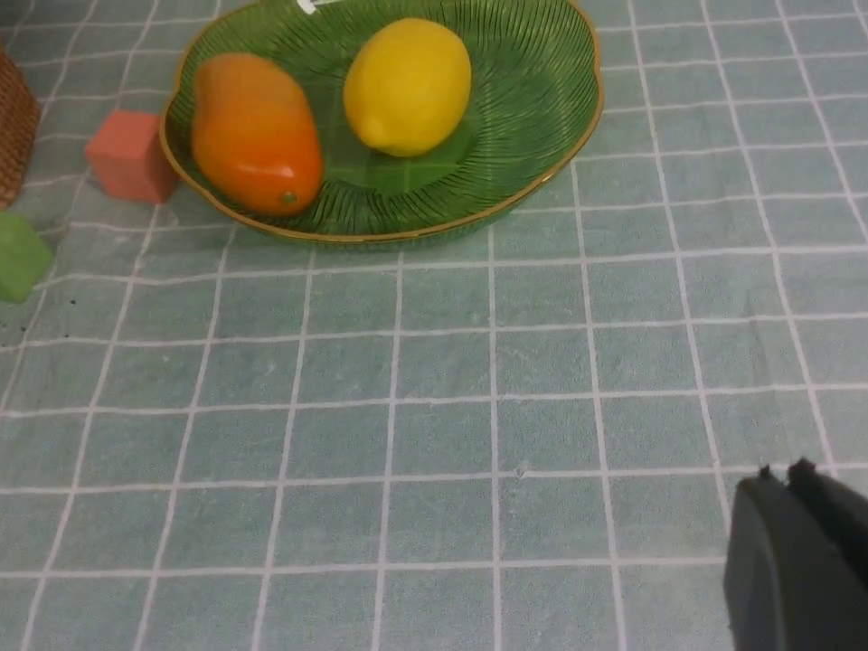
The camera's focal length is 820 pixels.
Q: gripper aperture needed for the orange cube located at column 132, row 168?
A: Just about 1.6 inches.
